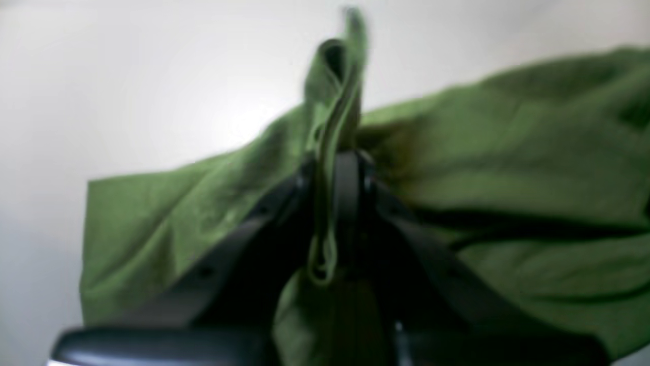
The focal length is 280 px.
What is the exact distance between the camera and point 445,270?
2.51 inches

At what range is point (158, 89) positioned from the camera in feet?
0.808

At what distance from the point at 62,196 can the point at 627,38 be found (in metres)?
0.464

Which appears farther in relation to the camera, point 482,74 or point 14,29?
point 14,29

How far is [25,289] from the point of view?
21.3 centimetres

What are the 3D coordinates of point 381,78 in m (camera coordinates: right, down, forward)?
(0.040, -0.085, 0.218)

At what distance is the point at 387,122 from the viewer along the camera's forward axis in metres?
0.185

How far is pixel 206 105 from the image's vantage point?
23.3cm

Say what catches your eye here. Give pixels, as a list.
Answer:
- t-shirt (508, 168)

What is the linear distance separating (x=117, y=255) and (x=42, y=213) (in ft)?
0.366

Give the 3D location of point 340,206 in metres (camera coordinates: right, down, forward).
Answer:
(0.003, 0.007, 0.097)

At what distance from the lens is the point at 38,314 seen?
0.205 meters

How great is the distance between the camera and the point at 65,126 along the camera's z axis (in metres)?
0.253

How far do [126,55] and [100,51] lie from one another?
0.118 ft

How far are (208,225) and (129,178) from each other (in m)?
0.095

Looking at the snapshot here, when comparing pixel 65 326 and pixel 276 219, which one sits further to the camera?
pixel 65 326

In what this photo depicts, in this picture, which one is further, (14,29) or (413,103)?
(14,29)

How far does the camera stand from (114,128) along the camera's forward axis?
0.794 ft
